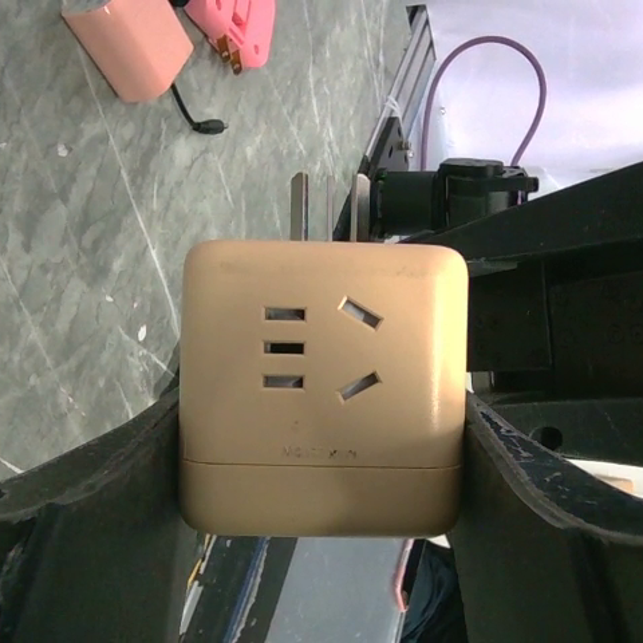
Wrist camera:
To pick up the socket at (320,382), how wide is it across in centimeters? approx. 5.5 cm
